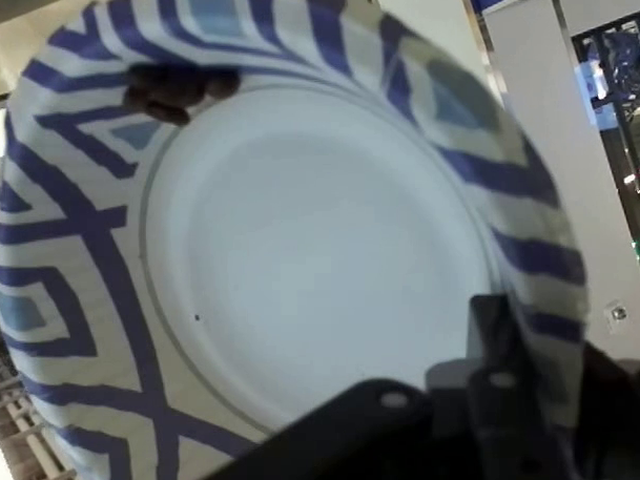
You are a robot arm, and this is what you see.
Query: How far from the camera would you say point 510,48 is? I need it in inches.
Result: 120.1
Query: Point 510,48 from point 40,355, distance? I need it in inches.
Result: 120.6
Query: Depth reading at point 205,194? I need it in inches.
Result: 8.1
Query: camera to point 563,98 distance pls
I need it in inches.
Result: 126.2
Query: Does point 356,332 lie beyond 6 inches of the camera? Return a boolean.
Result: true
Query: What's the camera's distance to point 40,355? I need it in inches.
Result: 8.2
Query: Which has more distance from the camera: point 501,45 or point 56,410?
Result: point 501,45
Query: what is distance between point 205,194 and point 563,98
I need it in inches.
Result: 127.3
